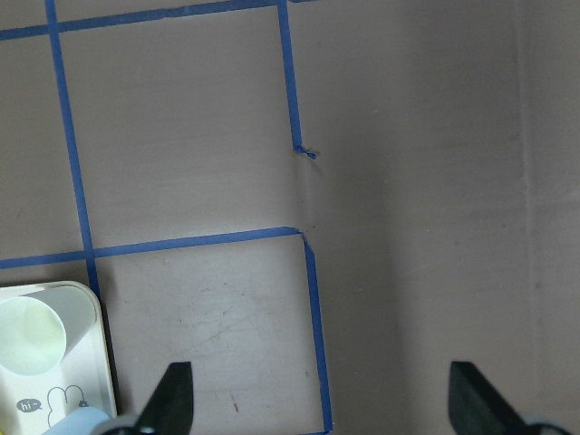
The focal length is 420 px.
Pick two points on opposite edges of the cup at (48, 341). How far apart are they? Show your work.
Real size ≈ 7.8 cm
Opposite edges: (48, 289), (48, 370)
Apparent size = 370 − 289 = 81 px
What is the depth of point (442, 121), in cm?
44.3
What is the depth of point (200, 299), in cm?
46.4
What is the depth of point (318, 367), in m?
0.470
